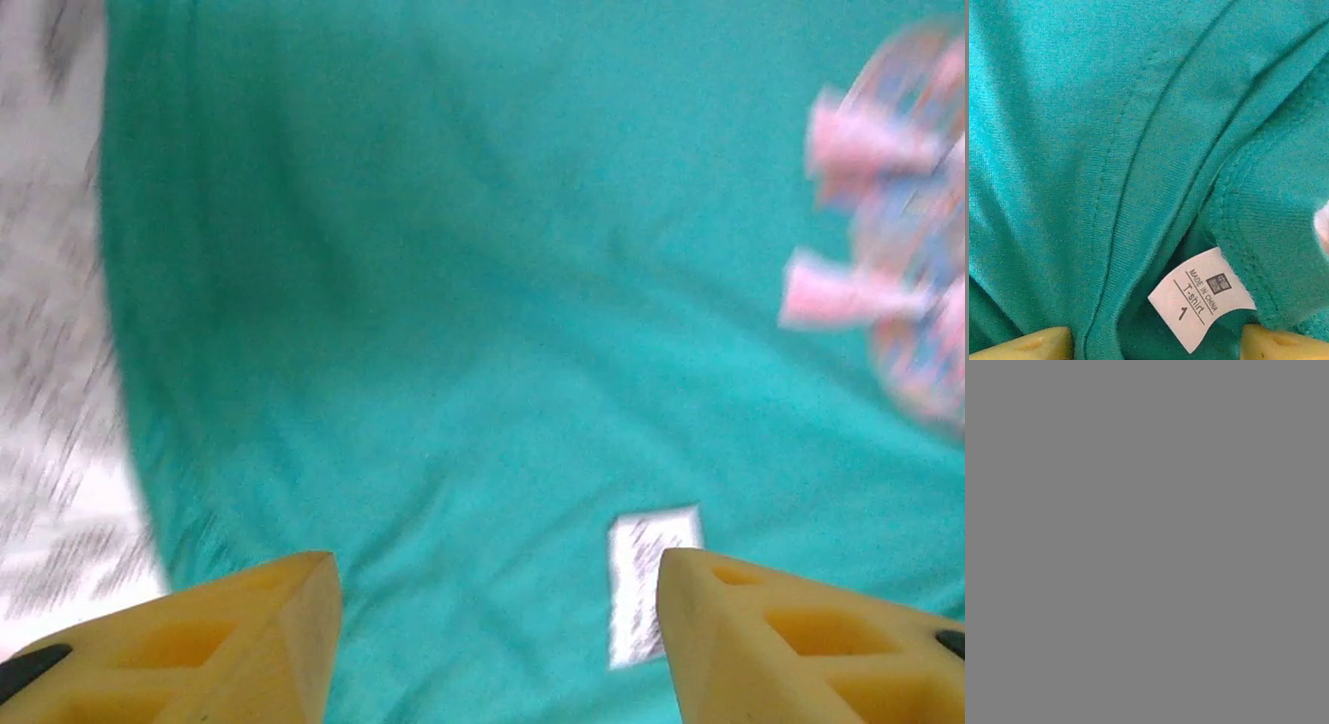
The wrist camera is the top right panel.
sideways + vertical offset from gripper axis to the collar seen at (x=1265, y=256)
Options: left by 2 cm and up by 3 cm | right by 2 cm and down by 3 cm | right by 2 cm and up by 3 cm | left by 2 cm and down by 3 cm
right by 2 cm and up by 3 cm
